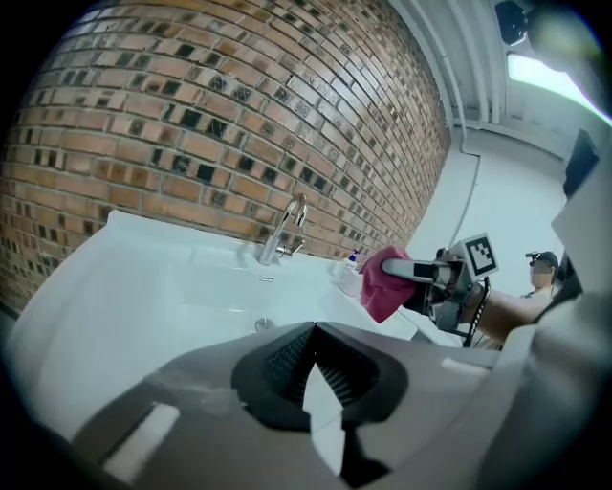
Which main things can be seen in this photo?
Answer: Sink, faucet, brick wall, pink cloth, bottle, grippers, a person, ceiling light
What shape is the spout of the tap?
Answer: The spout is curved, arching over and down like a hook.
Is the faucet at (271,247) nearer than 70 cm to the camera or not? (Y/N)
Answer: Y.
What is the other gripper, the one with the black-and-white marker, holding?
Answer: A pink cloth
